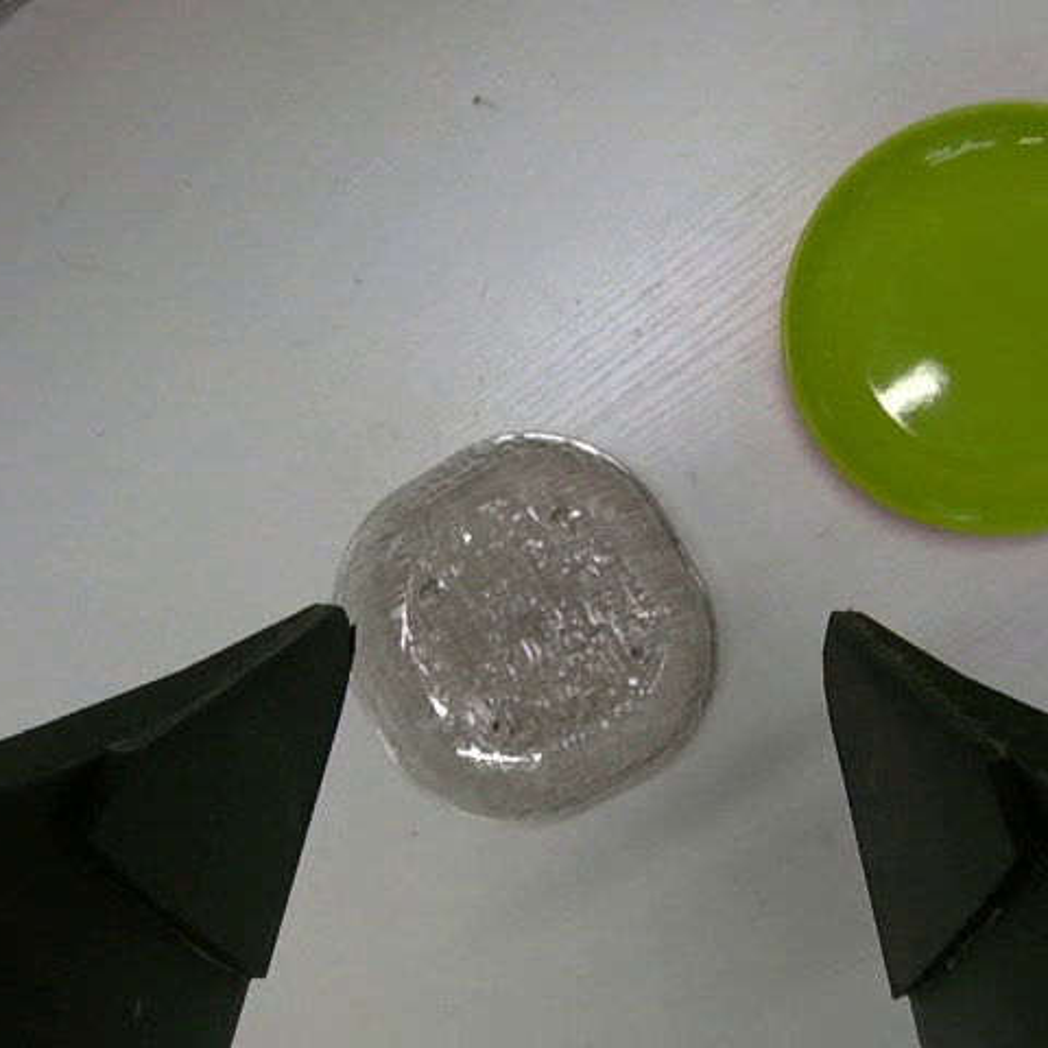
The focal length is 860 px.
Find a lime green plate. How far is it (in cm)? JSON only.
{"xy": [1009, 293], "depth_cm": 31.2}
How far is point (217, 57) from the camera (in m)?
0.361
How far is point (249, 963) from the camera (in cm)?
11.3
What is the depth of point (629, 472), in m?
0.341
